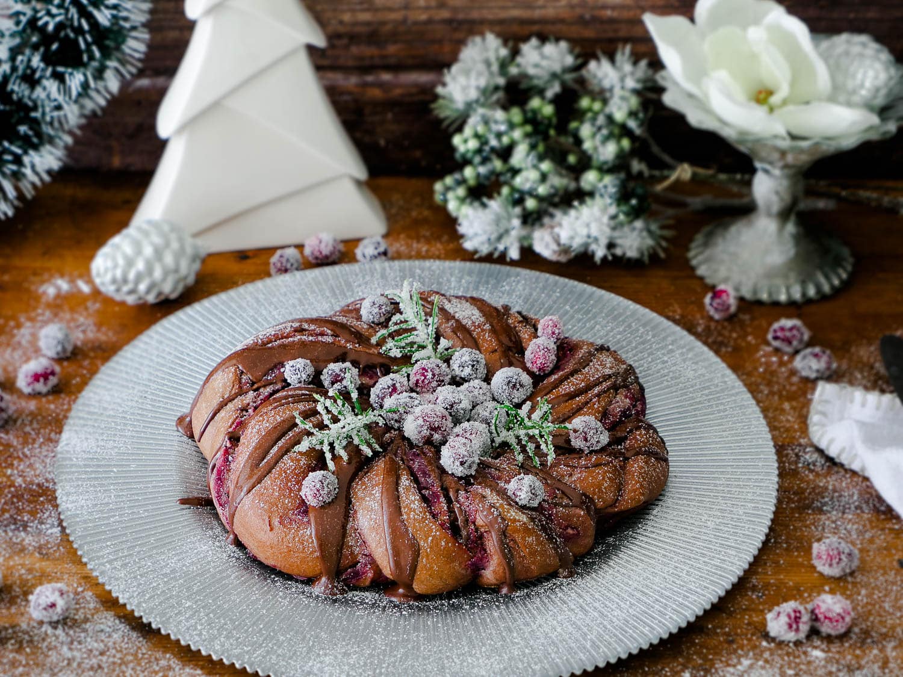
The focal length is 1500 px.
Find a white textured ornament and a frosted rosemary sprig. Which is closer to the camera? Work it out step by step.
White textured ornament: at (147, 263), depth: about 82.6 cm
Frosted rosemary sprig: at (341, 426), depth: about 64.9 cm
Compare the depths: 64.9 < 82.6
Closer: frosted rosemary sprig
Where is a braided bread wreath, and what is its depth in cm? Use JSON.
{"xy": [416, 449], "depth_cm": 66.2}
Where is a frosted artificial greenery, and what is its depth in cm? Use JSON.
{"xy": [547, 151], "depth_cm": 90.3}
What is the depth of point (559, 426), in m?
0.666
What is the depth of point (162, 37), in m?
0.960
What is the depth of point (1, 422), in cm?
76.6
